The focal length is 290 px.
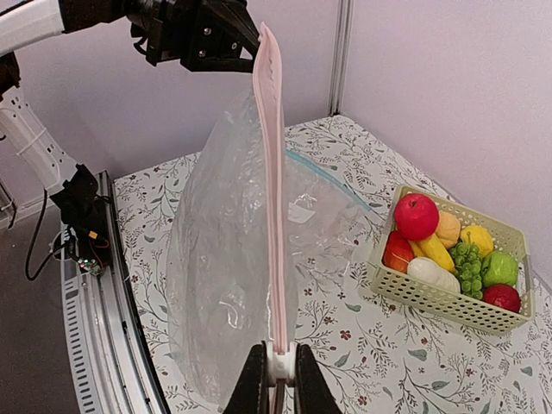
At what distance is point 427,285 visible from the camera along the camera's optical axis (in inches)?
14.86

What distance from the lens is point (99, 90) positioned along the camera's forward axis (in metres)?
0.54

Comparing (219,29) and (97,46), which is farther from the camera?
(97,46)

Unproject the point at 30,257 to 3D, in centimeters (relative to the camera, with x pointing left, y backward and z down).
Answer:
(53.5, -47.4, 11.2)

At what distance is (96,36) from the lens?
0.47 metres

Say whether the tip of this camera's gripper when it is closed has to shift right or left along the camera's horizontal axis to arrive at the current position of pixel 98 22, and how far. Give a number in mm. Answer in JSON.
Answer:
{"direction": "left", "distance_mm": 192}

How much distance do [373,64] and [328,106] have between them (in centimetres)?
24.3

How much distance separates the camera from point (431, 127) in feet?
2.10

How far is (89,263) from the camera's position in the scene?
45.8 centimetres

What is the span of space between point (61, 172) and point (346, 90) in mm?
809

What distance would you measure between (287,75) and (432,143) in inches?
17.23

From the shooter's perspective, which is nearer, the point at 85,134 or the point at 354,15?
the point at 85,134

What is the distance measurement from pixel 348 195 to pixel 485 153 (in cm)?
32.9

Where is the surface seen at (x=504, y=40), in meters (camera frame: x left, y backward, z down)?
(-0.441, -0.386, -0.321)

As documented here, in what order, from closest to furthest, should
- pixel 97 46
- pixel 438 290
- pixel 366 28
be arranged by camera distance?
1. pixel 438 290
2. pixel 97 46
3. pixel 366 28

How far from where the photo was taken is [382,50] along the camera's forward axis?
0.68 meters

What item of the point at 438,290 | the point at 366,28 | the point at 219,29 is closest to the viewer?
the point at 219,29

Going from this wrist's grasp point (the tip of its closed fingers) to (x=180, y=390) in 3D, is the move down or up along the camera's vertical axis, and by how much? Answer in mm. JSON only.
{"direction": "down", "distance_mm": 203}

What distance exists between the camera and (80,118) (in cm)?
55.6

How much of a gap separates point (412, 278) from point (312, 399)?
1.226 feet

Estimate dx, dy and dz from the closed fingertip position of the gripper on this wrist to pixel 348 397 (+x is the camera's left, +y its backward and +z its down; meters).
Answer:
(-0.096, -0.242, 0.209)

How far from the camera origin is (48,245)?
1.644ft

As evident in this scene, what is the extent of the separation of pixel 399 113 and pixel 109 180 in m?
0.78

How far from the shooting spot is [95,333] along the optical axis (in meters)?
0.38

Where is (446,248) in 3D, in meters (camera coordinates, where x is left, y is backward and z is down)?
(-0.304, -0.467, 0.077)

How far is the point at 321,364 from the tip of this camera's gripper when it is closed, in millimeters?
332

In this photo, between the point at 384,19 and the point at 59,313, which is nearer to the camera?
the point at 59,313
